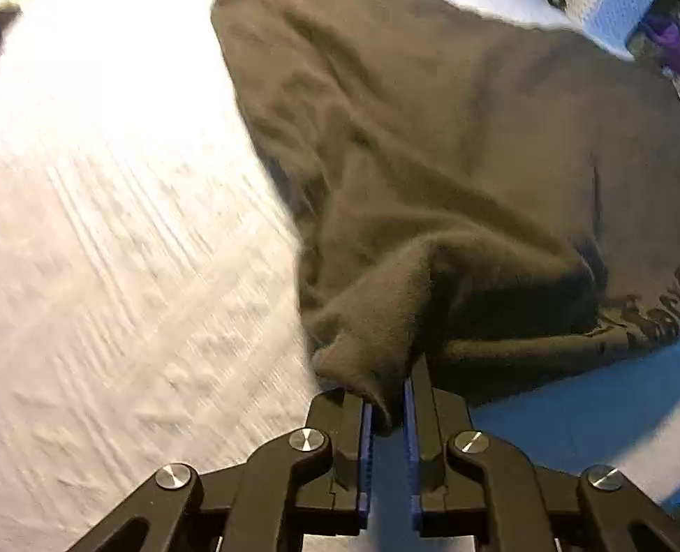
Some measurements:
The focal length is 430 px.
(1) Which is farther away in this picture, the surface at <352, 8> or the surface at <86, 276>?
A: the surface at <86, 276>
B: the surface at <352, 8>
Solution: B: the surface at <352, 8>
(2) Which is farther away in this picture, the surface at <634, 243> or the surface at <403, 158>?
A: the surface at <403, 158>
B: the surface at <634, 243>
Solution: B: the surface at <634, 243>
(3) Which is farther away in this picture, the surface at <466, 506> or the surface at <519, 233>?
A: the surface at <466, 506>
B: the surface at <519, 233>
Solution: B: the surface at <519, 233>
(4) How far from the camera would you say the surface at <318, 36> is?
A: 235 mm
B: 363 mm
Solution: A: 235 mm
(5) Distance from the surface at <403, 158> to the surface at <86, 276>?
A: 68 mm
B: 142 mm
Solution: B: 142 mm
(6) Using depth, how far is the surface at <634, 243> from the surface at <519, 233>?
A: 75 mm
B: 123 mm
Solution: B: 123 mm
